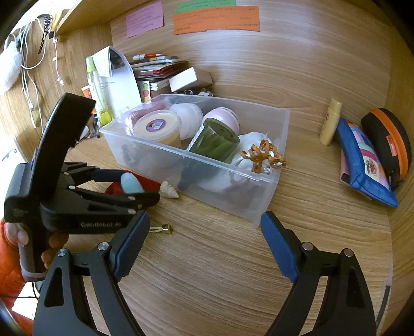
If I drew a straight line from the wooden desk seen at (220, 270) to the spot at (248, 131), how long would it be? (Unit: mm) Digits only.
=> 219
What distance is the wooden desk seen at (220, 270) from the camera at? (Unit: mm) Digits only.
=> 132
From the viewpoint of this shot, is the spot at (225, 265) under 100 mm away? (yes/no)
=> No
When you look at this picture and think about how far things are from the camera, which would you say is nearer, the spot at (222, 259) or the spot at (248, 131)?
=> spot at (222, 259)
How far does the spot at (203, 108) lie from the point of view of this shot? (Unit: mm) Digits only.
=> 275
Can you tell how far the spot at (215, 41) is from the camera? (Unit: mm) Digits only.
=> 269
